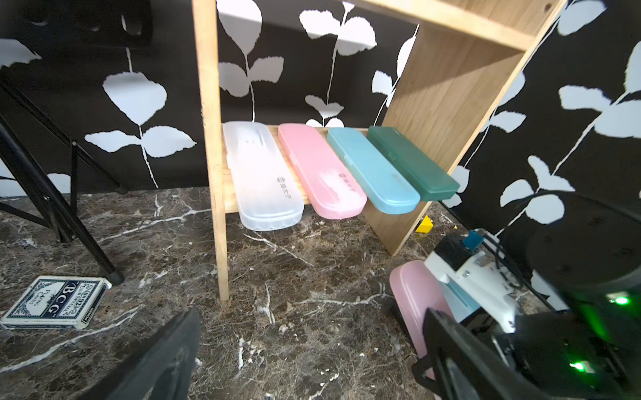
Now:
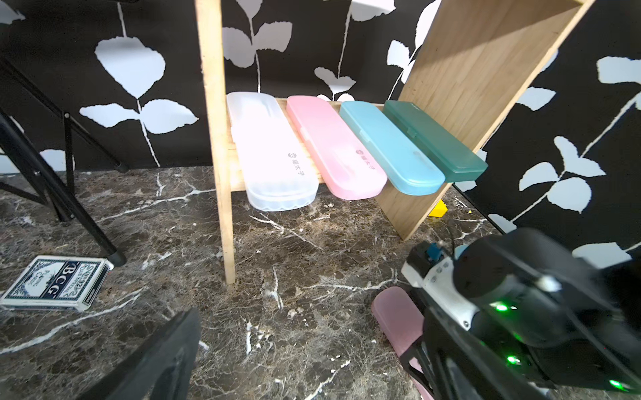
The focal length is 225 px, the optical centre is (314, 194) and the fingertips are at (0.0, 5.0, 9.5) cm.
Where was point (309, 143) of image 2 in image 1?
[297, 167]
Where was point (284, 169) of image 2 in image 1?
[273, 192]
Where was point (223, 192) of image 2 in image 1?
[218, 213]
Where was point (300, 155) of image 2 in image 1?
[288, 179]
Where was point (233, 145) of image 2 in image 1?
[228, 170]
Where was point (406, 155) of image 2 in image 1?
[385, 177]
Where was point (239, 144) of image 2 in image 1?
[232, 170]
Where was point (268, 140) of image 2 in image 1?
[259, 166]
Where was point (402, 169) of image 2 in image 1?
[381, 191]
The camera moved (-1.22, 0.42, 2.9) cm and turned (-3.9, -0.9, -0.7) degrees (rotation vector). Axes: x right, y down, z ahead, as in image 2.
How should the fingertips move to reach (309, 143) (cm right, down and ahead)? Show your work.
In image 1: (297, 167)
Lens distortion: small
With the camera's turn undone = (297, 167) rotated by (3.9, 0.9, 0.7) degrees = (301, 151)
Shift in x = 301 - 309 = -8 px, too small to triangulate
Depth by eye ≈ 28.9 cm
Right of the camera ≈ -0.7 cm
Down from the camera ≈ -6.1 cm
From the fingertips = (right, down, depth) - fingertips = (-0.7, -6.1, 28.9) - (0.0, 5.0, 9.5) = (-0.7, -11.1, 19.4) cm
Is that point where the fingertips would close? no
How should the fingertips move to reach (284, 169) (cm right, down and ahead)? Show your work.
In image 1: (273, 192)
Lens distortion: small
With the camera's turn undone = (273, 192) rotated by (3.9, 0.9, 0.7) degrees = (277, 176)
Shift in x = 277 - 284 = -7 px, too small to triangulate
Depth by eye ≈ 23.4 cm
Right of the camera = (x - centre x) * depth / focal length = (284 - 314) * 23.4 / 225 = -3.1 cm
Down from the camera = (y - centre y) * depth / focal length = (169 - 194) * 23.4 / 225 = -2.6 cm
From the fingertips = (right, down, depth) - fingertips = (-3.1, -2.6, 23.4) - (0.0, 5.0, 9.5) = (-3.1, -7.6, 13.9) cm
Is that point where the fingertips would close? no
